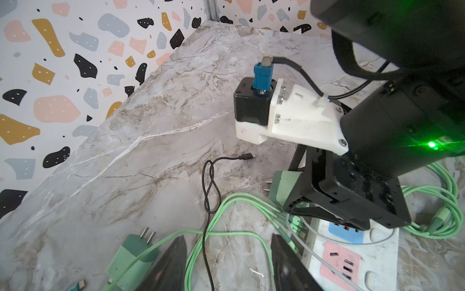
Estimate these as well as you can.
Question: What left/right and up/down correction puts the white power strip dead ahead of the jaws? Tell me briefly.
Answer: Slide 14.4 cm to the right and 8.6 cm down.

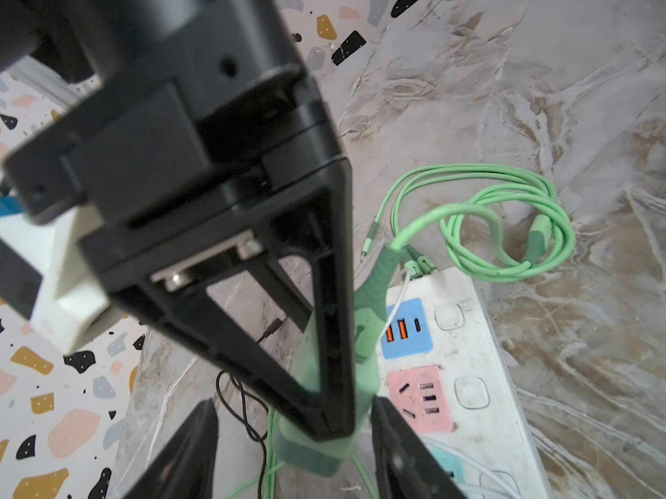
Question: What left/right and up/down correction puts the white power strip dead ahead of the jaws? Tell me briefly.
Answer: Slide 9.6 cm to the right and 6.3 cm down.

